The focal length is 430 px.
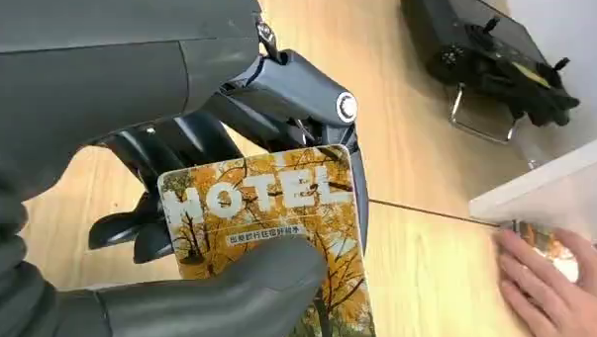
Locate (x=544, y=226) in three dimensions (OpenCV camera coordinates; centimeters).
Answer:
(26.0, 6.2, 44.1)

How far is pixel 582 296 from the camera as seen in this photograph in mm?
367

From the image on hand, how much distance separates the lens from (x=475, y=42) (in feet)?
1.363

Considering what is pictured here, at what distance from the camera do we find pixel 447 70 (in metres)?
0.430

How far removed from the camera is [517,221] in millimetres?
430

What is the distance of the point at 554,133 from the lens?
59.7 cm

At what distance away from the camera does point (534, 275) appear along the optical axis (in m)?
0.381

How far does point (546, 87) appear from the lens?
42.7cm

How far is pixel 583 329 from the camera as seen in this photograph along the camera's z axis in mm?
356

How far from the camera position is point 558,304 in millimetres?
363
